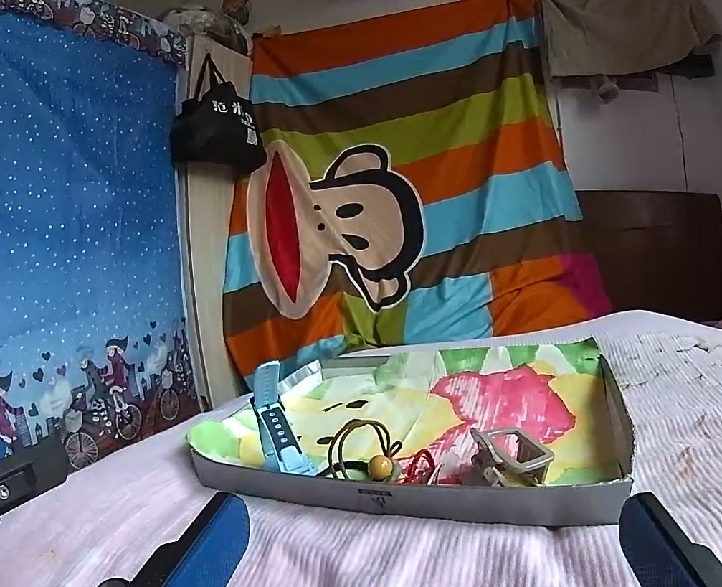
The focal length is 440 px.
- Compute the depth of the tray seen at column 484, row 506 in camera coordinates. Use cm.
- 23.3 centimetres
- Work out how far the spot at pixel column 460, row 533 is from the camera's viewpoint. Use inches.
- 8.8 inches
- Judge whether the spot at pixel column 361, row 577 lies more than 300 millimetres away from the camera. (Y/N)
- N
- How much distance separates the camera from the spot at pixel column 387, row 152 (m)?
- 1.722 metres
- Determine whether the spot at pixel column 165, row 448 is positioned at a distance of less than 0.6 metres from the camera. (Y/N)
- Y
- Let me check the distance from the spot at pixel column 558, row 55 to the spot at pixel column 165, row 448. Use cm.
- 186.2 centimetres
